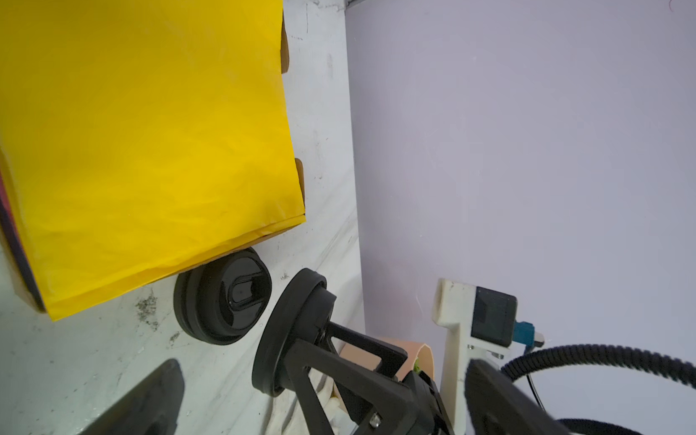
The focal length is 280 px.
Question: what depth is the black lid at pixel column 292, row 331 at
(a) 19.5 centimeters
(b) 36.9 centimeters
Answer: (a)

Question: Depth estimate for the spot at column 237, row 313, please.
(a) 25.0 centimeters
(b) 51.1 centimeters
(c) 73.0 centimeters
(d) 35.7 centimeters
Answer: (a)

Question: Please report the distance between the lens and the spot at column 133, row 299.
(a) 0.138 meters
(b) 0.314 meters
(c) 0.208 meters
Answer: (c)

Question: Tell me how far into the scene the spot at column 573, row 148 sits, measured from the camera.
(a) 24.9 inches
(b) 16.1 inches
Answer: (b)

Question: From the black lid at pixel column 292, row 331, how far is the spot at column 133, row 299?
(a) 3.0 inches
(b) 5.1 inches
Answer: (b)

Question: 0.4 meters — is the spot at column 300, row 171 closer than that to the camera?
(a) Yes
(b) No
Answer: (a)

